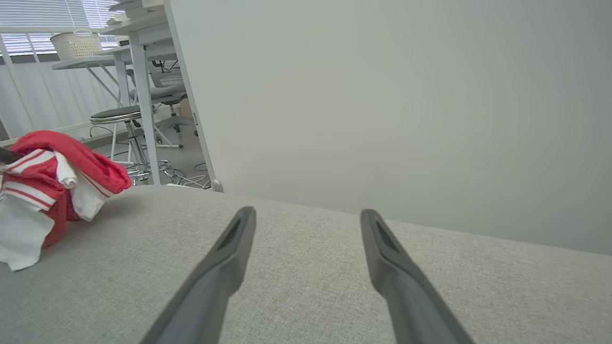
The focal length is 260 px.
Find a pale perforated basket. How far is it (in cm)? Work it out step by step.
Pixel: (76, 46)
Edges: (55, 49), (98, 39)
Span in pixels = sqrt((98 - 55)^2 + (49 - 39)^2) = 44 px
Real span: about 27.8 cm
Depth = focal length * real span / span in pixels = 260 * 27.8 / 44 = 164.3 cm
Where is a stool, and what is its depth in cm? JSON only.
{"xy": [121, 115], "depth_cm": 121.8}
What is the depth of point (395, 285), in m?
0.07
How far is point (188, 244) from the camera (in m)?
0.32
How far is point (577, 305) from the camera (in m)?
0.20
